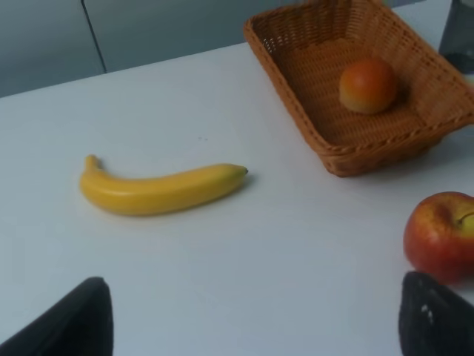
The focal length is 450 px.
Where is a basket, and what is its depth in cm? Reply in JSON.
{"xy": [369, 159], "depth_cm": 46.4}
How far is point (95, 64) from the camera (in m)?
0.720
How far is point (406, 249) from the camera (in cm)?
41.8
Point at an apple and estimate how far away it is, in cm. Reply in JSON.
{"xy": [441, 235], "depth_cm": 38.0}
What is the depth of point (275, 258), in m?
0.445
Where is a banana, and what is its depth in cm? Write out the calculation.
Pixel: (159, 190)
Edges: (79, 183), (230, 192)
Size in pixels = √((230 - 79)² + (192 - 183)²) = 151 px
Real size ≈ 16.5 cm
Distance = focal length × real size / size in pixels = 450 × 16.5 / 151 = 49.2 cm
